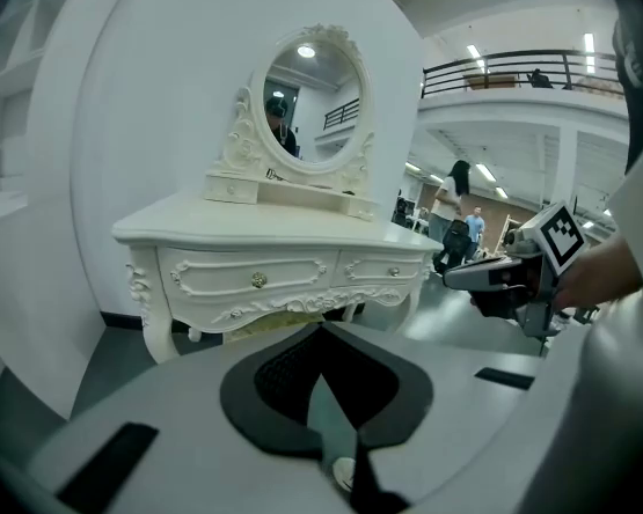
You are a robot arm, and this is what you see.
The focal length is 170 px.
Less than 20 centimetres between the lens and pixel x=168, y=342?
No
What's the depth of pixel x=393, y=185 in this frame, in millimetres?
About 921 millimetres
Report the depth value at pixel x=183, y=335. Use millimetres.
About 785 millimetres
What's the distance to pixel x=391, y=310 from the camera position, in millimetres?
About 1356 millimetres
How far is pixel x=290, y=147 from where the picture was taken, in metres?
About 0.616 metres
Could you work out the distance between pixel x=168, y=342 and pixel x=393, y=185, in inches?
About 46.4 inches
